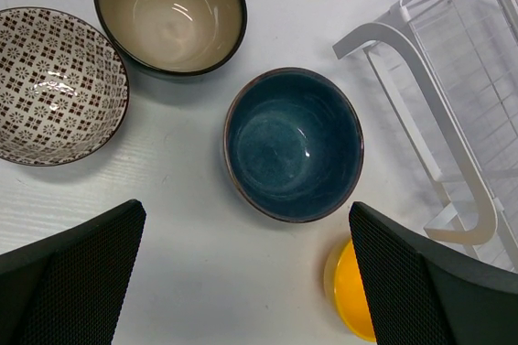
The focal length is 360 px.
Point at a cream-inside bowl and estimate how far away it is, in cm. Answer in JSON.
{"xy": [170, 0], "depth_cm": 33.4}
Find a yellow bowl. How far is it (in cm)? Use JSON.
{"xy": [345, 264], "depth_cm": 37.1}
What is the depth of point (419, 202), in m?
0.450
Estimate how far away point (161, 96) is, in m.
0.344
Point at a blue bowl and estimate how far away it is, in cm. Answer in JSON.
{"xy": [294, 148], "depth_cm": 38.2}
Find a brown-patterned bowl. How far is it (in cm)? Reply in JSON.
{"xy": [48, 80], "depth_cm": 29.7}
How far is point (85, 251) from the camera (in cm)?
10.1
